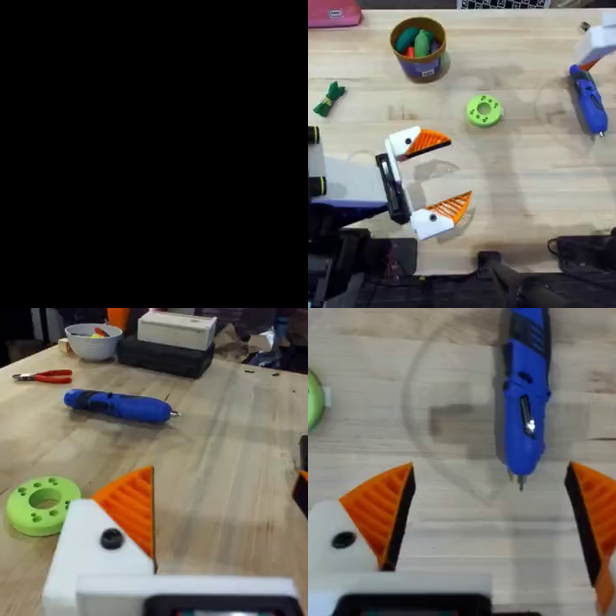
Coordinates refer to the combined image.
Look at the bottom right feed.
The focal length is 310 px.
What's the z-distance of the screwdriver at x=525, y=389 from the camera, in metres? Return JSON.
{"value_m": 0.333}

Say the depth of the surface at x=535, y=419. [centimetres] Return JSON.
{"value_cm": 34.2}

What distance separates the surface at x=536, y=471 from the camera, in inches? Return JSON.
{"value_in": 15.9}

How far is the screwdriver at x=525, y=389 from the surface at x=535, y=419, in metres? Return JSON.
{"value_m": 0.035}

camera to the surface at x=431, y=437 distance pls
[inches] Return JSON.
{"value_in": 15.3}

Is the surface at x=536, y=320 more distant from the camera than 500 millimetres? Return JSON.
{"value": false}

